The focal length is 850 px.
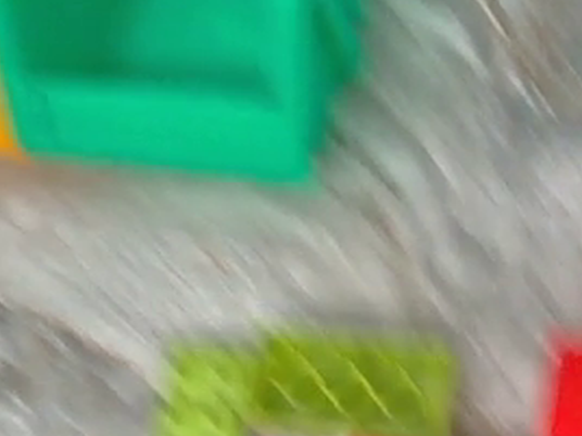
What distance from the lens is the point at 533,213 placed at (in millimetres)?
286

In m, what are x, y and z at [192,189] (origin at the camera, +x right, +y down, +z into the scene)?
(-0.038, -0.010, 0.334)

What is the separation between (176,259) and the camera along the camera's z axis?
32.5cm

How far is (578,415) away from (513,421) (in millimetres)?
37

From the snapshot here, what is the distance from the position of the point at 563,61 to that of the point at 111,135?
6.34 inches

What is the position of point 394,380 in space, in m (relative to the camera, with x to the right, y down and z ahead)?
(0.032, 0.050, 0.258)

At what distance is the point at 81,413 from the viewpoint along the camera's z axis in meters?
0.314

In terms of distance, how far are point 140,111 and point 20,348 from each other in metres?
0.109

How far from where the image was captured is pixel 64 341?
328 mm

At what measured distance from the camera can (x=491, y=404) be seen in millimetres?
266

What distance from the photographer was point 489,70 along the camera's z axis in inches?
12.26

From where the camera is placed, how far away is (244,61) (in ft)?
1.130

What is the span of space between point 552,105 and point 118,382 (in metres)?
0.185

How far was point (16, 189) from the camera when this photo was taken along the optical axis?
0.364m

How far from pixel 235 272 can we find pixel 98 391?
0.226 feet

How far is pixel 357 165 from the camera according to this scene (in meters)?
0.314

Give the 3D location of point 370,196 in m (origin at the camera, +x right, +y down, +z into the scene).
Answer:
(0.028, -0.007, 0.308)

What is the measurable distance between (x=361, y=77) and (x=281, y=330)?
3.91 inches
